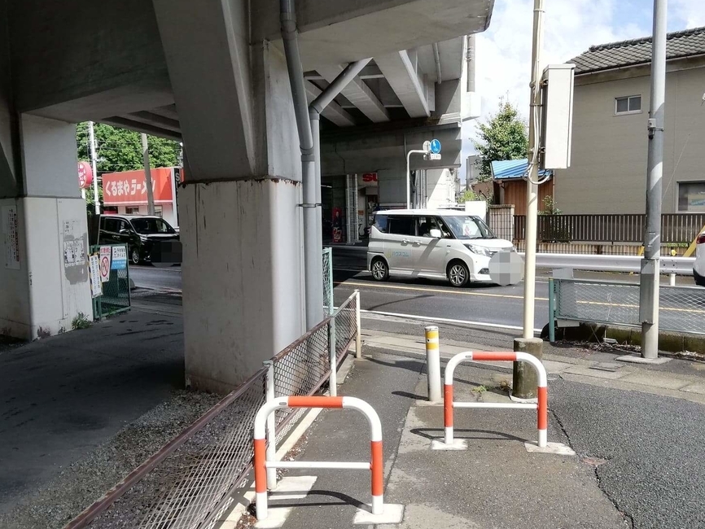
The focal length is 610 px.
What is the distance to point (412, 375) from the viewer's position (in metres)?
7.40

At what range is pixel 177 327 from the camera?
11.8m

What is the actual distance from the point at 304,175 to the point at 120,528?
407 cm

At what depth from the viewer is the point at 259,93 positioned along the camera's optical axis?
661cm

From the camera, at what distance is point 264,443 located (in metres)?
3.86

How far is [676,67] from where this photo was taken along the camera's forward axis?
747 inches

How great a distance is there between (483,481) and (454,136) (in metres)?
18.5

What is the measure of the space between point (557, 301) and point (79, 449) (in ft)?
21.2

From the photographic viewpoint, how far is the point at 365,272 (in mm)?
18995

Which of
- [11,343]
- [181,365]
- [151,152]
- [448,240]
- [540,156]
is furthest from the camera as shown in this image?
[151,152]

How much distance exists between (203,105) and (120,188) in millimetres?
38621

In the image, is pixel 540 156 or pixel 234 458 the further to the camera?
pixel 540 156

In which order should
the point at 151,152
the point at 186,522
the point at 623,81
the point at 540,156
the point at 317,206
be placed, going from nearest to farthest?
1. the point at 186,522
2. the point at 540,156
3. the point at 317,206
4. the point at 623,81
5. the point at 151,152

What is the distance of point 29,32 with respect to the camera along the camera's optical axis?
9.84 m

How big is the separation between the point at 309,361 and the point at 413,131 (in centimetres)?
1614

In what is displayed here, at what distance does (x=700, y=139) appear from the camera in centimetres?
1884

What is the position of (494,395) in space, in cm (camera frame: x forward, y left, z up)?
(620, -147, -135)

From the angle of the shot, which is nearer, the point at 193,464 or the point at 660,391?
the point at 193,464

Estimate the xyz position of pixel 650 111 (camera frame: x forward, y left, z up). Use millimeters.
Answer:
(7671, -3814, 1949)

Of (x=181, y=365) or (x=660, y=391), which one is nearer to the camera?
(x=660, y=391)

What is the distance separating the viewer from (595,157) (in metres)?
21.0

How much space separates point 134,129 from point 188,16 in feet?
27.2

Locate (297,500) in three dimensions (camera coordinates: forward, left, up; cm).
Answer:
(410, 37, -160)
